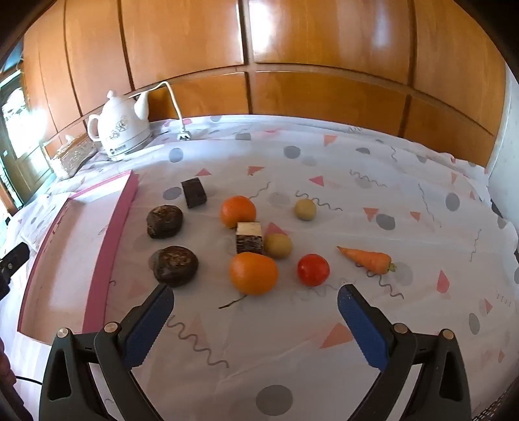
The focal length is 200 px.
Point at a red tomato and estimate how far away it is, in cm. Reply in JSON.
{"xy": [312, 266], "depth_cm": 16.6}
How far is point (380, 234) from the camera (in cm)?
20.8
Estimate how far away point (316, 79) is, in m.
0.340
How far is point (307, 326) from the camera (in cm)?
14.6
